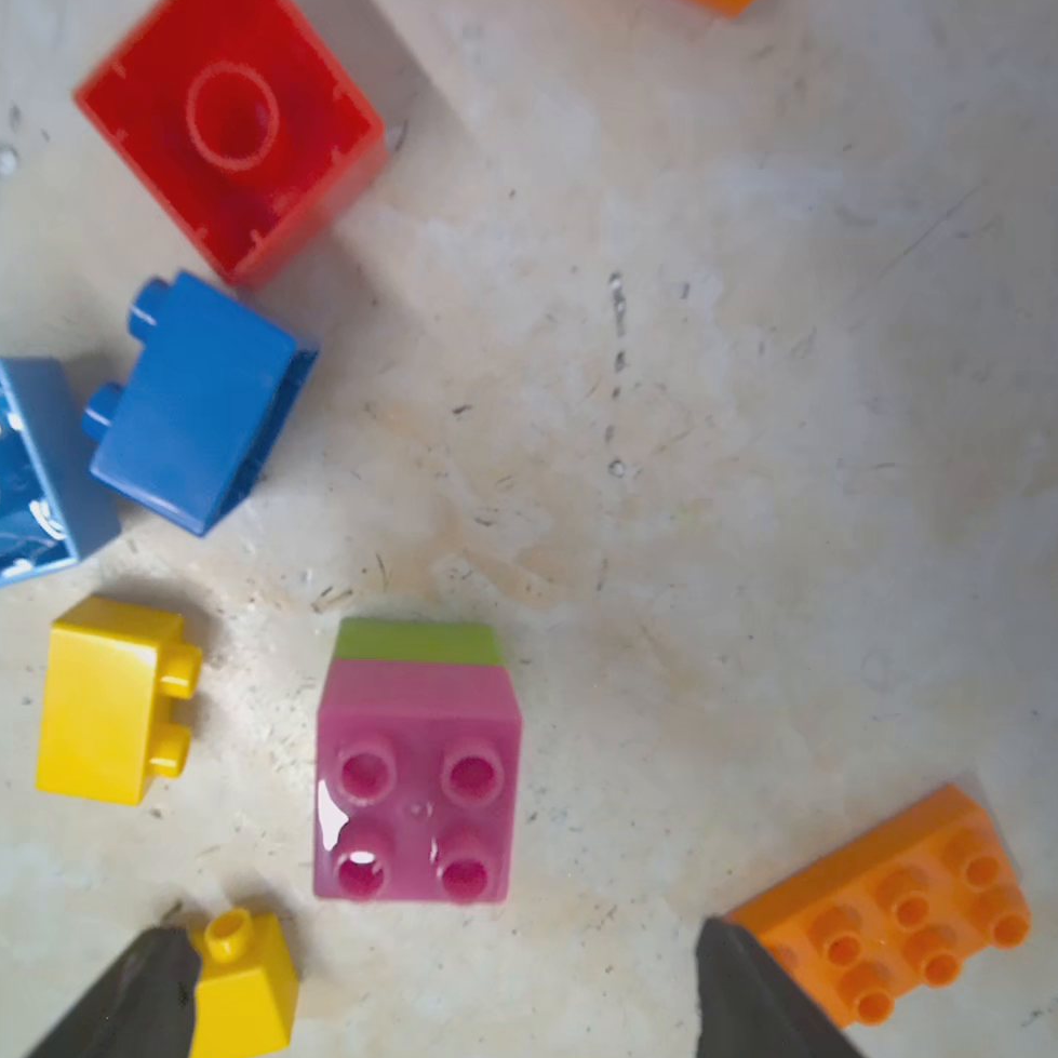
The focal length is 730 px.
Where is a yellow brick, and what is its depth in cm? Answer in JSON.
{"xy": [128, 666], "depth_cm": 12.9}
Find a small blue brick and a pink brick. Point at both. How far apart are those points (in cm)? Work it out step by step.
Small blue brick: at (185, 427), depth ≈ 10.5 cm
Pink brick: at (415, 724), depth ≈ 11.1 cm
Difference in the image plane ≈ 5.3 cm
Depth difference = 11.1 − 10.5 = 0.6 cm
Straight-line distance = √(difference in the image plane² + depth difference²) = √(5.3² + 0.6²) = 5.3 cm
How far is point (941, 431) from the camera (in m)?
0.142
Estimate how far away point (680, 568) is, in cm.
14.5
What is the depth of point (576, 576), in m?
0.145
